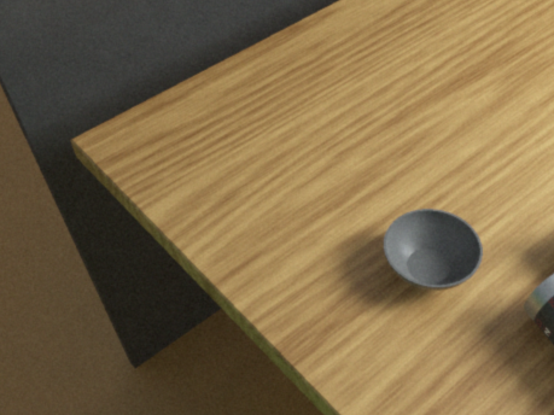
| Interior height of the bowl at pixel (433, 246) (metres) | 0.03 |
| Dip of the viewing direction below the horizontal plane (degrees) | 49 |
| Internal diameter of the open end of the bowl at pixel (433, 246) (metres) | 0.09 |
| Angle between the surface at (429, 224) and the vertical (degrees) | 36 |
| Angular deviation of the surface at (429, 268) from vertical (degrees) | 90 |
